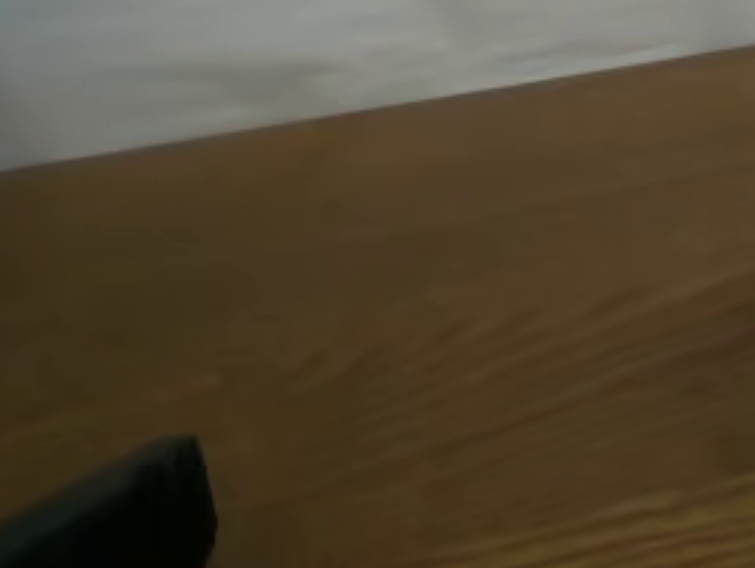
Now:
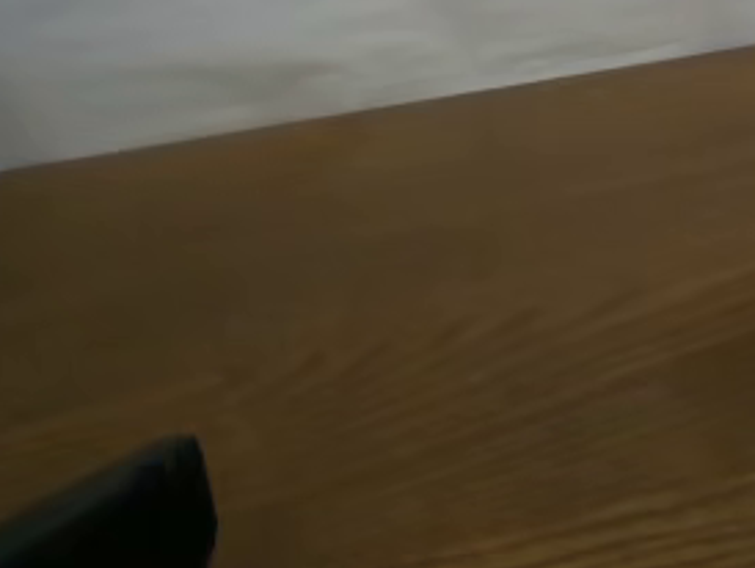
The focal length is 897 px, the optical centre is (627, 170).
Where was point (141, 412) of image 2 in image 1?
[141, 412]
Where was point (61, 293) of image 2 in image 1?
[61, 293]
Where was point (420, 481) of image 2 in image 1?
[420, 481]
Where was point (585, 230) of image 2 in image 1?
[585, 230]
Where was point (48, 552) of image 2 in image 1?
on the gripper
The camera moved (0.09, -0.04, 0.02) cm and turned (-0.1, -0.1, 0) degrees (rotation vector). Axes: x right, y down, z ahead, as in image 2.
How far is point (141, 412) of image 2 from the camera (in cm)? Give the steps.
In image 1: (141, 412)
Lens distortion: small
Without the rotation = (141, 412) rotated by (0.1, 0.1, 0) degrees = (143, 410)
Disparity in x = 143 - 141 = 2 px, too small to triangulate
Depth by eye ~ 37.4 cm
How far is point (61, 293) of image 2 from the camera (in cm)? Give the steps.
In image 1: (61, 293)
Lens distortion: small
Without the rotation = (61, 293) rotated by (0.1, 0.1, 0) degrees = (63, 291)
Disparity in x = 63 - 61 = 2 px, too small to triangulate
Depth by eye ~ 45.8 cm
